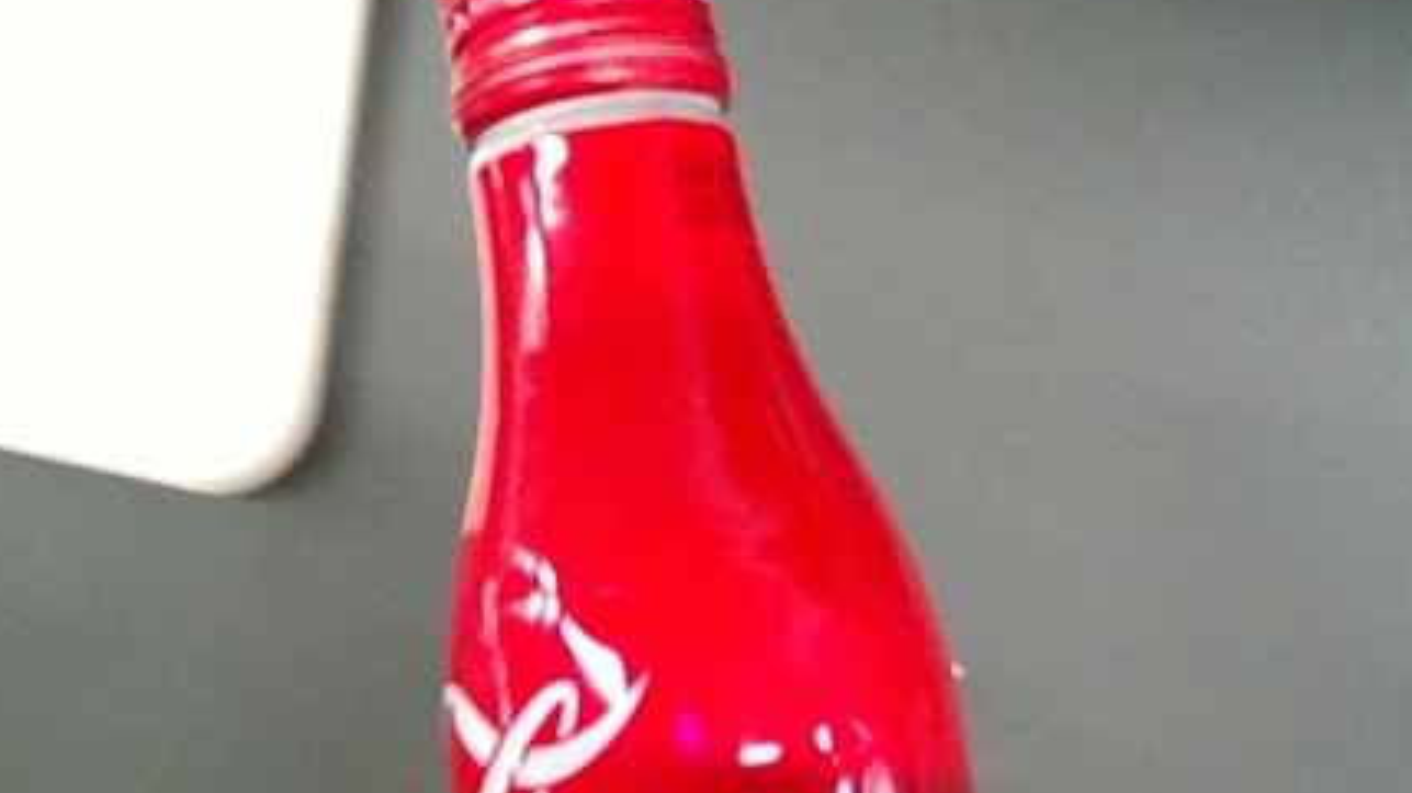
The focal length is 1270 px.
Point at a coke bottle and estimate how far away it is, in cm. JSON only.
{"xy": [712, 788], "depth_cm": 11.2}
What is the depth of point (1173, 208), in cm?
36.4
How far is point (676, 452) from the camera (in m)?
0.118
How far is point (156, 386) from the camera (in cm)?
39.2
